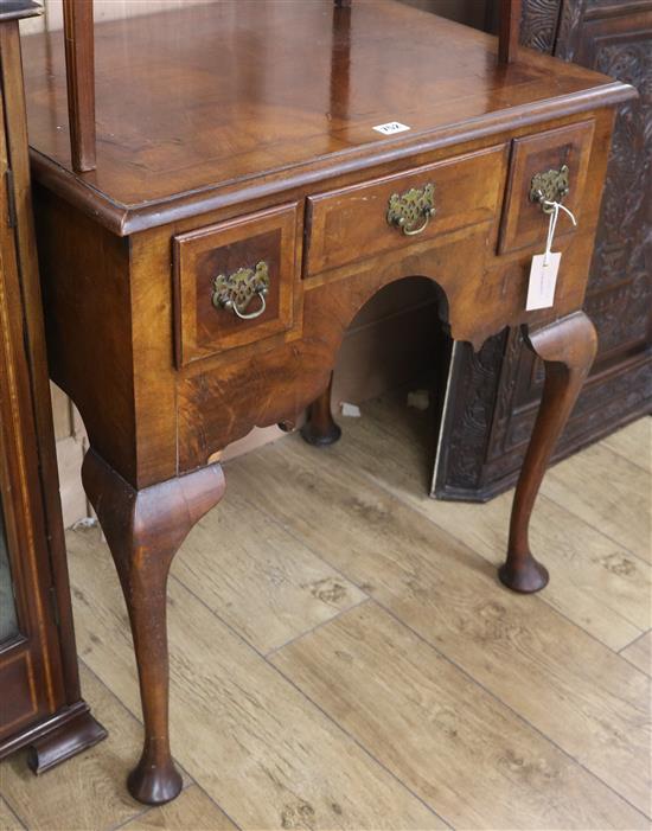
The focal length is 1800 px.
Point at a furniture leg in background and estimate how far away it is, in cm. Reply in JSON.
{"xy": [321, 421], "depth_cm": 289.0}
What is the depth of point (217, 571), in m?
2.607
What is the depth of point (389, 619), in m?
2.540
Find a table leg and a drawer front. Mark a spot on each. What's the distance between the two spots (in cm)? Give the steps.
Table leg: pixel (146, 592), depth ≈ 204.3 cm
Drawer front: pixel (404, 204), depth ≈ 203.9 cm
Difference across the image ≈ 52.8 cm
Depth difference = 204.3 - 203.9 = 0.4 cm
Straight-line distance = √(difference across the image² + depth difference²) = √(52.8² + 0.4²) = 52.8 cm
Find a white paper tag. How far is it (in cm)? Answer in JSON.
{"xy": [543, 281], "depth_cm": 225.6}
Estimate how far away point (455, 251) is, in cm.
214.2
